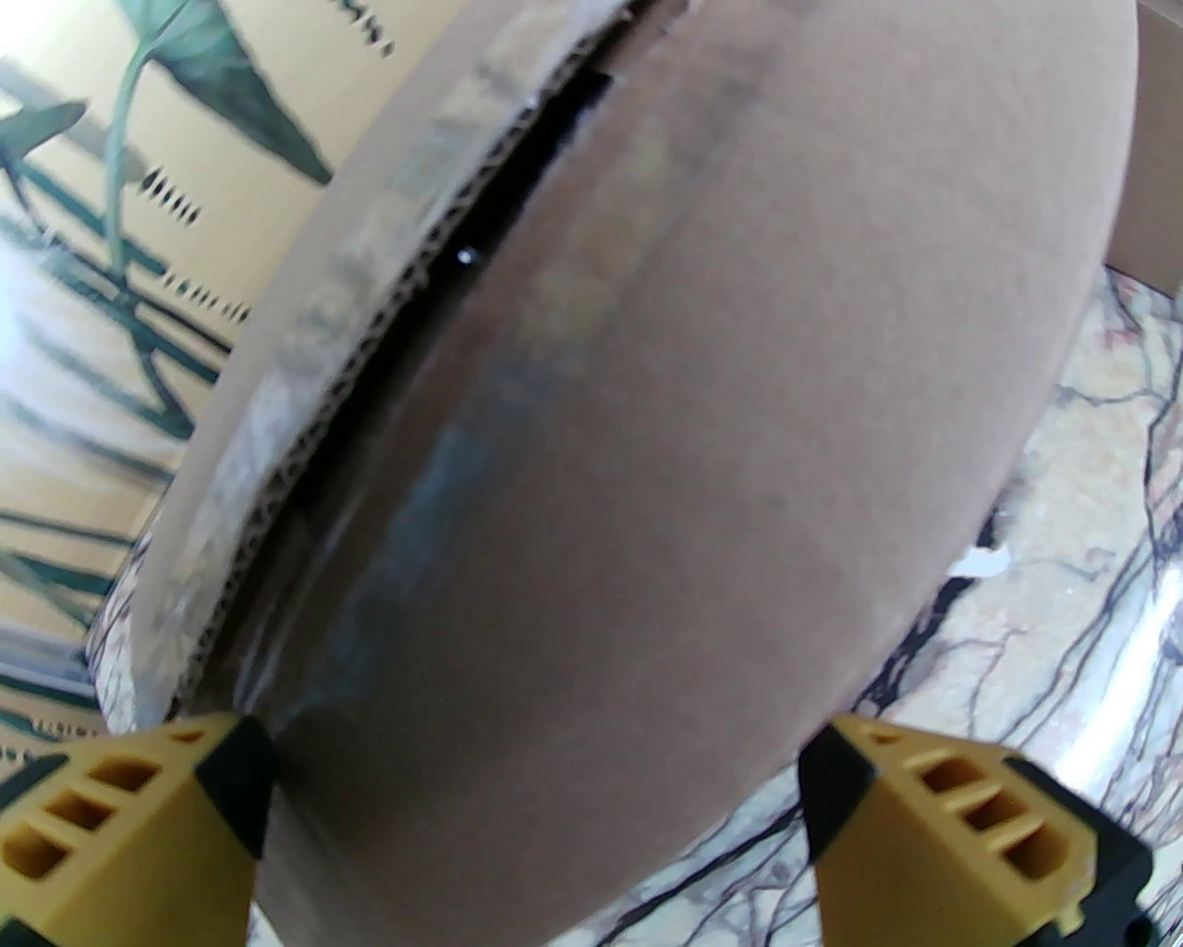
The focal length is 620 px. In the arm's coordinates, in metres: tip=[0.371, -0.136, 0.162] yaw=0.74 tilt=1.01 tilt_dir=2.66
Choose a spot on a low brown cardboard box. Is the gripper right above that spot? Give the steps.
Low brown cardboard box: at (739, 417)
Spot straight below the gripper: (504, 739)
Offset right in the picture ≈ 0.045 m
Offset up in the picture ≈ 0.033 m
Picture right, in the arm's axes = (cos(yaw), sin(yaw)) = (cos(0.74), sin(0.74)) = (0.738, 0.674)
Picture up, in the arm's axes = (-sin(yaw), cos(yaw)) = (-0.674, 0.738)
Move = offset right × picture right + offset up × picture up = 0.045 × (0.738, 0.674) + 0.033 × (-0.674, 0.738) = (0.011, 0.055) m
Target = tip + move = (0.371, -0.136) + (0.011, 0.055) = (0.382, -0.081) m
Length of the move = √(0.011² + 0.055²) = 0.056 m
Lined up (within 0.02 m)? 0.056 ≥ 0.02, so no
